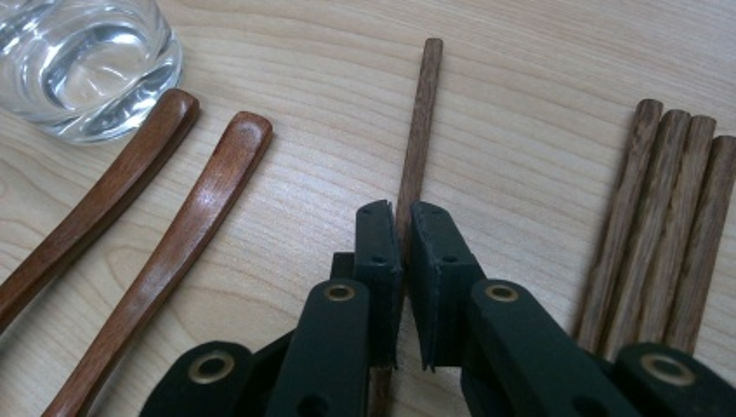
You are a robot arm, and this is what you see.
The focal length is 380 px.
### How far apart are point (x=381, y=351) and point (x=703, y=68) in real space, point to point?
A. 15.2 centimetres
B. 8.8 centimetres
A

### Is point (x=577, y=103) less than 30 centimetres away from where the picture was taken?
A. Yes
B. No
A

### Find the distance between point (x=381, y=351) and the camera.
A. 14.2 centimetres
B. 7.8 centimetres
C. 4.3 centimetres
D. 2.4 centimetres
B

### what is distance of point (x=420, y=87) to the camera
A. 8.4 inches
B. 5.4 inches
B

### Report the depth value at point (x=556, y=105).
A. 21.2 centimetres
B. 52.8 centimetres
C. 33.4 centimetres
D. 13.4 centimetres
D

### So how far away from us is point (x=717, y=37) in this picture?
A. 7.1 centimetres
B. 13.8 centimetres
B

